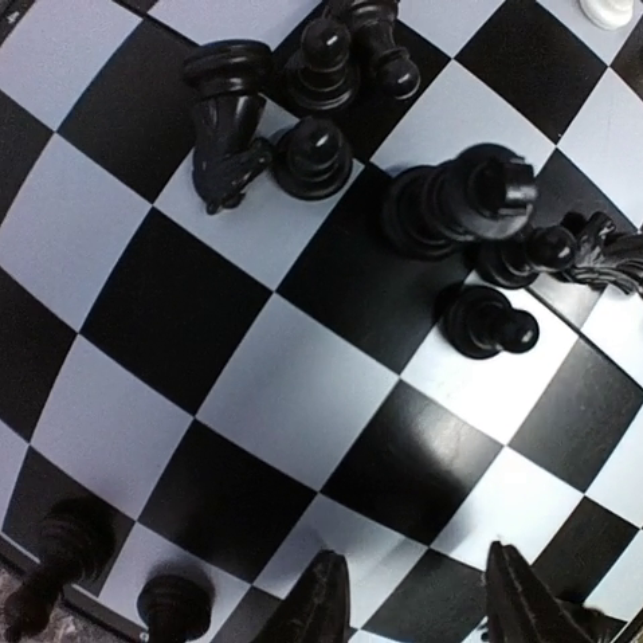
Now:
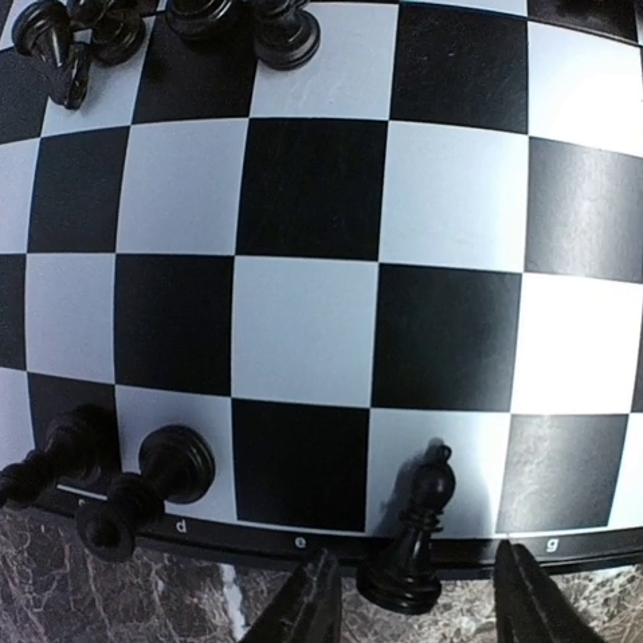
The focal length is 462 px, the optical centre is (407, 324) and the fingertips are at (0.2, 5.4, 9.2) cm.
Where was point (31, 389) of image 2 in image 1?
[26, 461]
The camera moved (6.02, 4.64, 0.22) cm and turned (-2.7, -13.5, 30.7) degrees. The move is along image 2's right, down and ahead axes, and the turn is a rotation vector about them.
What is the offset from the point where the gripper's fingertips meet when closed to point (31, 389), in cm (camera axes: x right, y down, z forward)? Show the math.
Same point in image 1: (26, 461)
Lens distortion: too large to triangulate
Depth by eye ≈ 9.5 cm
Right of the camera ≈ -10.2 cm
Down from the camera ≈ 1.8 cm
Offset = (right, down, depth) - fingertips = (-10.2, 1.8, 9.5) - (0.2, 5.4, 9.2) = (-10.4, -3.6, 0.3) cm
Would the fingertips close on that exact spot? no
